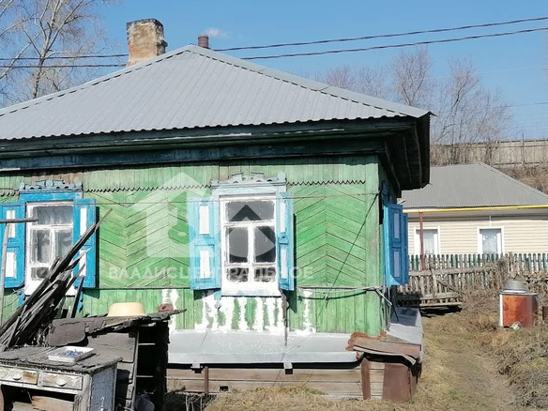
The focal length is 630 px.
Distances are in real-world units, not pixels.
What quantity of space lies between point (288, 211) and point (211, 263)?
143cm

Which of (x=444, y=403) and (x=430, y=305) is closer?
(x=444, y=403)

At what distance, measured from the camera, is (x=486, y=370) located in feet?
38.0

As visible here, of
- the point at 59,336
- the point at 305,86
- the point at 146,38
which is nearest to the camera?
the point at 59,336

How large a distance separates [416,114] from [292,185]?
207 centimetres

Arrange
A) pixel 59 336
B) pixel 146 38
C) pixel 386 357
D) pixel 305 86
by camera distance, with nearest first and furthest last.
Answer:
pixel 59 336 → pixel 386 357 → pixel 305 86 → pixel 146 38

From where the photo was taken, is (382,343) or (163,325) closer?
(163,325)

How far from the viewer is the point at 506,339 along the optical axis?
13.8 metres

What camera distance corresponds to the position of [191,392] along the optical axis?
350 inches

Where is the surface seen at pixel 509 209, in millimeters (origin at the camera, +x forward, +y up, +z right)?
(28230, -199, 9931)

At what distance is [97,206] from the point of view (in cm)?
1033

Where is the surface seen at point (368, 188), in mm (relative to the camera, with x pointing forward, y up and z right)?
(9639, 254, 1382)

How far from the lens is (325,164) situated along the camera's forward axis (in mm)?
9818

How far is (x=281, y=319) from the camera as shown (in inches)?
381

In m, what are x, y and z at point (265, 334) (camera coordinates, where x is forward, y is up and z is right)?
(9.60, -1.96, -0.15)

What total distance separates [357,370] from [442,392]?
132 centimetres

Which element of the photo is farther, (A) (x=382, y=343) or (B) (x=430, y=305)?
(B) (x=430, y=305)

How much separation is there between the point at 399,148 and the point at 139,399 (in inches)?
253

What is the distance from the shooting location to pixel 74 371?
5797 mm

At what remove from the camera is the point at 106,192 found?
10.4 meters

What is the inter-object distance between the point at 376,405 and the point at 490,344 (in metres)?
6.45

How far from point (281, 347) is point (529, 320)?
830 centimetres

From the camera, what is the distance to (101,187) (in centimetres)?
1039
